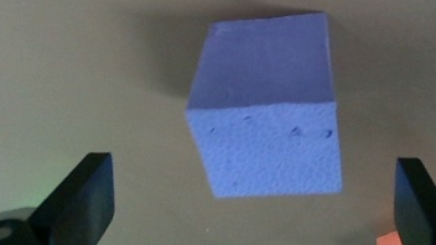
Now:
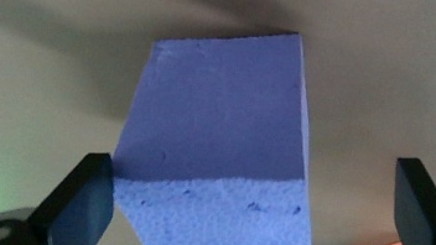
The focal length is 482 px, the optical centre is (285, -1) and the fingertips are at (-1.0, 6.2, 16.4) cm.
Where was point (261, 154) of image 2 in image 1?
[301, 86]
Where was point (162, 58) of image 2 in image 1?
[219, 33]
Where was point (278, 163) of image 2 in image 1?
[313, 91]
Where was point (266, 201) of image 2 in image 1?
[306, 124]
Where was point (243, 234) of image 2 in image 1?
[287, 161]
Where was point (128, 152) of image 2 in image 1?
[201, 92]
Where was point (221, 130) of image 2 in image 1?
[269, 74]
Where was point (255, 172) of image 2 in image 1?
[297, 98]
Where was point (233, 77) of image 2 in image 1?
[275, 42]
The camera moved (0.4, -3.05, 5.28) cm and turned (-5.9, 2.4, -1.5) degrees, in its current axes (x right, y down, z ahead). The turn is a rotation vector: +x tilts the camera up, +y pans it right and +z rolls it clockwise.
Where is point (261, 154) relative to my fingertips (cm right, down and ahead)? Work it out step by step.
Same point in image 1: (301, 86)
Lens distortion: small
With the camera's turn undone = (301, 86) rotated by (5.9, -2.4, 1.5) degrees = (279, 36)
Parallax in y = 36 - 154 = -118 px
Pixels from centre = 36 - (-1) = 37 px
Depth = (focal length × move down - pixels from centre × move ahead) / parallax = (482 × (-3.05) - 37 × 5.28) / (-118) = (-1470.1 - 195.36) / (-118) = -1665.46 / (-118) = 14.1 cm
Right of the camera = (x - centre x) × depth / focal length = (261 - 285) × 14.1 / 482 = -0.7 cm
Down from the camera = (y - centre y) × depth / focal length = (154 - (-1)) × 14.1 / 482 = 4.5 cm
Offset = (right, down, depth) - fingertips = (-0.7, 4.5, 14.1) - (-1.0, 6.2, 16.4) = (0.3, -1.7, -2.3) cm
Would the fingertips close on that exact spot? no
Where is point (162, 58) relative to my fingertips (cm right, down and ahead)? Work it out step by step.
Same point in image 1: (219, 33)
Lens distortion: small
With the camera's turn undone = (219, 33) rotated by (5.9, -2.4, 1.5) degrees = (198, -19)
Parallax in y = -19 - 58 = -77 px
Pixels from centre = -19 - (-1) = -18 px
Depth = (focal length × move down - pixels from centre × move ahead) / parallax = (482 × (-3.05) - (-18) × 5.28) / (-77) = (-1470.1 - (-95.04)) / (-77) = -1375.06 / (-77) = 17.9 cm
Right of the camera = (x - centre x) × depth / focal length = (162 - 285) × 17.9 / 482 = -4.6 cm
Down from the camera = (y - centre y) × depth / focal length = (58 - (-1)) × 17.9 / 482 = 2.2 cm
Offset = (right, down, depth) - fingertips = (-4.6, 2.2, 17.9) - (-1.0, 6.2, 16.4) = (-3.6, -4.0, 1.5) cm
Would the fingertips close on that exact spot? no
